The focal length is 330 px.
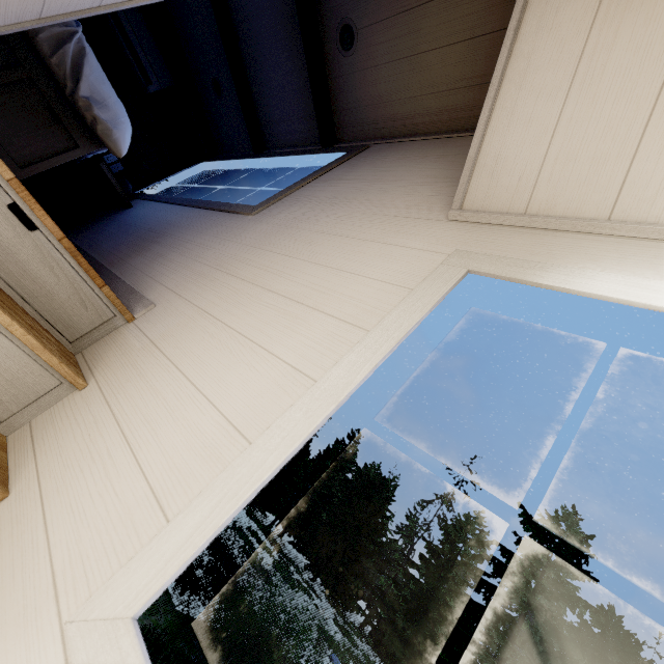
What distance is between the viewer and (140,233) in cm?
252

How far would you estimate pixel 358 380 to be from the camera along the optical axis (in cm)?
81

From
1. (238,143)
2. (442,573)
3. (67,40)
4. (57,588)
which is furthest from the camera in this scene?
(442,573)

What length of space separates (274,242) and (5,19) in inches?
44.9

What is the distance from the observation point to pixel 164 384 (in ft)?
3.43

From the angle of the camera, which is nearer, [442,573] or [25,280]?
[25,280]

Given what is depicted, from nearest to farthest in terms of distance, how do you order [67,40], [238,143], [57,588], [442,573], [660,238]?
1. [57,588]
2. [660,238]
3. [67,40]
4. [238,143]
5. [442,573]

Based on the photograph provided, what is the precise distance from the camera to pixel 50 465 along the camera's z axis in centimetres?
92

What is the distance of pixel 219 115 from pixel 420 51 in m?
2.82

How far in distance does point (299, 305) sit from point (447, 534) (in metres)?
55.2

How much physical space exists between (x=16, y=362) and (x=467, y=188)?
1669 mm

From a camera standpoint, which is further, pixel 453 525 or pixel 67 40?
pixel 453 525

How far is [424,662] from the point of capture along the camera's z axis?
1396 inches

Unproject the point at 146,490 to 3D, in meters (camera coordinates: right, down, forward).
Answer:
(-0.43, 0.37, 0.77)

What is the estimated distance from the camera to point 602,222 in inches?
38.6

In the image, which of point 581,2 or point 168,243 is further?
point 168,243

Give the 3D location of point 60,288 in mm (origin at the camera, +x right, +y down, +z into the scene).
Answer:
(-1036, -164, 1268)

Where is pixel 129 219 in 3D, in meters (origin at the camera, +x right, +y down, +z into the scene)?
(-1.85, -1.03, 3.03)

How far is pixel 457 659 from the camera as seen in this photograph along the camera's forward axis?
29.0 metres

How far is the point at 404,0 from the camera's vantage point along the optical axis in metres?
2.02

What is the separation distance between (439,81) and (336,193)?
1018 millimetres

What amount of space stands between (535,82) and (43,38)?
7.82 feet

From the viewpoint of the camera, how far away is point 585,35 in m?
1.06
